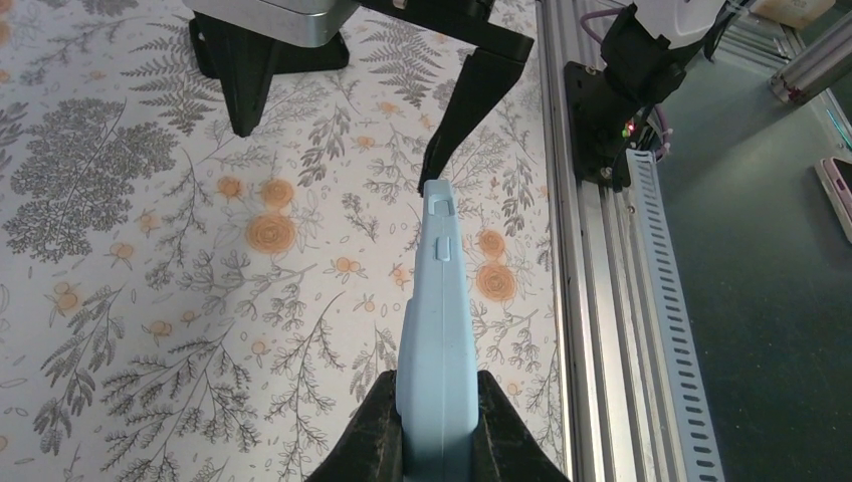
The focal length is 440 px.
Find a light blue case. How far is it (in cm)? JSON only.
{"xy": [436, 372], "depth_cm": 7.8}
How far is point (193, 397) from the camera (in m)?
0.29
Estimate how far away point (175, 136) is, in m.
0.38
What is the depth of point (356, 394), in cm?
32.2
